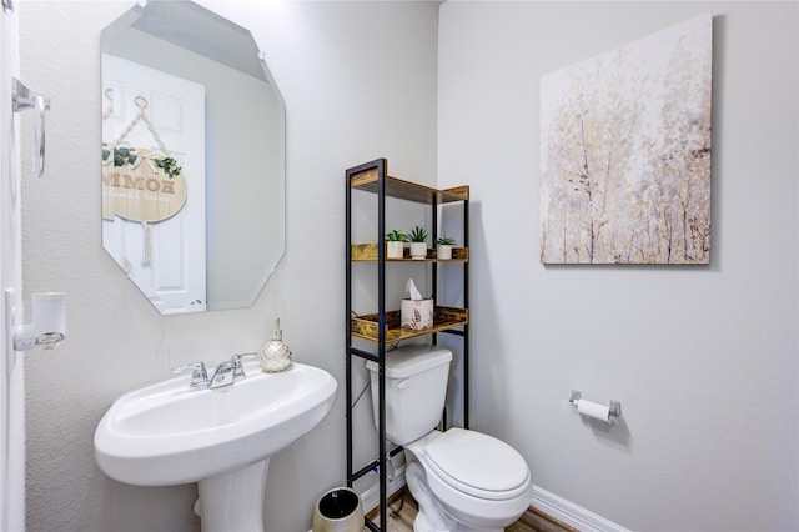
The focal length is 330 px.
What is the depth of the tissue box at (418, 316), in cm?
146.1
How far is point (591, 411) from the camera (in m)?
1.320
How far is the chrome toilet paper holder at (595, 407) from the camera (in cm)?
131.8
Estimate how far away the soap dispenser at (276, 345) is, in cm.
112.1
